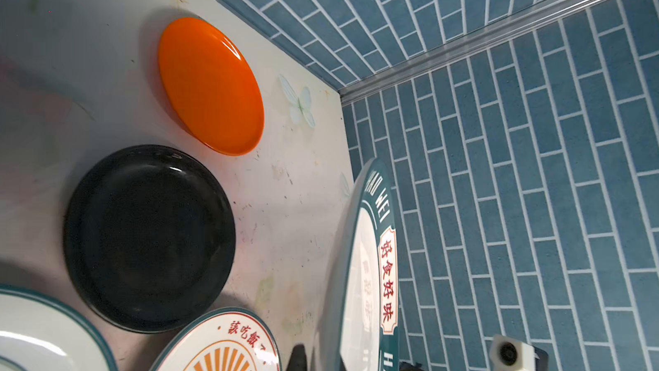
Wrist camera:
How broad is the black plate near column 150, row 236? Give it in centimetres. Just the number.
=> 14.5
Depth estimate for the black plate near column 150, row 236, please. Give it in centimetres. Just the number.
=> 24.5
